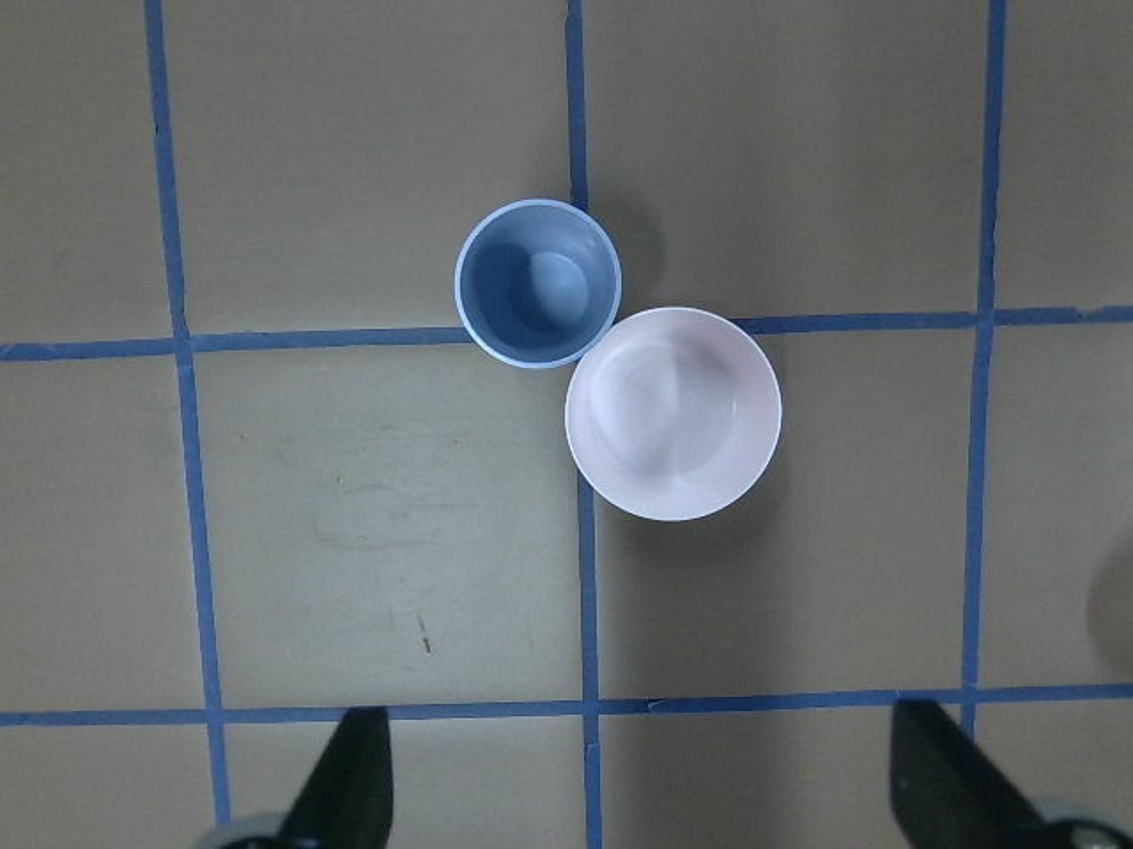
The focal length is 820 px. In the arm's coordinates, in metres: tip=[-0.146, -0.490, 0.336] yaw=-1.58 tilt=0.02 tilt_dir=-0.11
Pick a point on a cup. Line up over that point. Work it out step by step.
Cup: pixel (537, 266)
Spot straight below the gripper: (596, 482)
Offset right in the image ≈ -0.032 m
Offset up in the image ≈ 0.124 m
Image right, in the arm's axes = (cos(yaw), sin(yaw)) = (cos(-1.58), sin(-1.58)) = (-0.009, -1.000)
Image up, in the arm's axes = (-sin(yaw), cos(yaw)) = (1.000, -0.009)
Move = offset right · image right + offset up · image up = -0.032 · (-0.009, -1.000) + 0.124 · (1.000, -0.009) = (0.124, 0.031) m
New position = tip + move = (-0.146, -0.490) + (0.124, 0.031) = (-0.022, -0.459) m
Length of the move = √(0.124² + 0.031²) = 0.128 m
Lined up before moving (within 0.02 m)? 0.128 ≥ 0.02, so no
